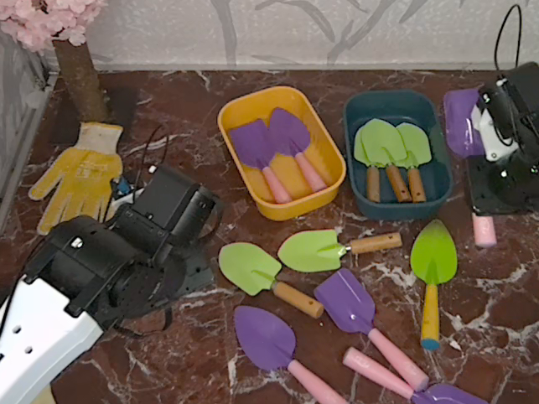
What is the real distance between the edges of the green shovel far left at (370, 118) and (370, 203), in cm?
17.7
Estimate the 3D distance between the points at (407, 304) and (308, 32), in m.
0.558
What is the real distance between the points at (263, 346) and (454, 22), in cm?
69.7
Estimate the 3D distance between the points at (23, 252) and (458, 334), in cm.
68.6
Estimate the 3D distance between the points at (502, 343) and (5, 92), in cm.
96.2
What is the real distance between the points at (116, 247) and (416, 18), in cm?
84.8
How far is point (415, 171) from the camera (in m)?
1.061
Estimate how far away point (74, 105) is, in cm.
110.7
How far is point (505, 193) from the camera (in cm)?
66.8
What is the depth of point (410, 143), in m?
1.100
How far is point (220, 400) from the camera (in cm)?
83.5
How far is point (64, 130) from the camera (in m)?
1.136
